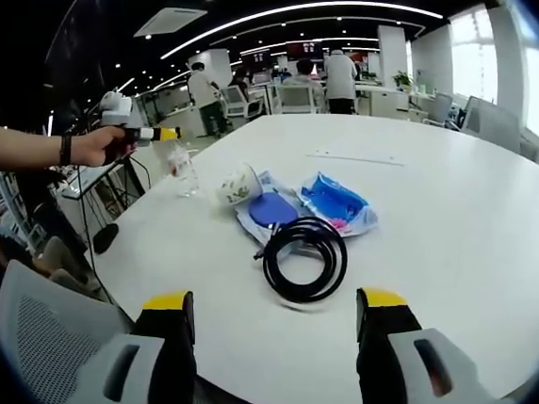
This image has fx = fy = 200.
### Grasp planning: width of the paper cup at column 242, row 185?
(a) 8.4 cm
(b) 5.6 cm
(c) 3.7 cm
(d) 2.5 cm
(b)

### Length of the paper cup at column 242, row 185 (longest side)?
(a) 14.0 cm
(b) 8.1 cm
(b)

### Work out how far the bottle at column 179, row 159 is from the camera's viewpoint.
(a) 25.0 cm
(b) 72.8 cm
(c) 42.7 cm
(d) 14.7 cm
(c)

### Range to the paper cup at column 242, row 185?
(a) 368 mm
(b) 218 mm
(a)

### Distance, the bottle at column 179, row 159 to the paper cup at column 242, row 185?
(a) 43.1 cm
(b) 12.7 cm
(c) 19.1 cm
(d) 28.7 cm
(c)

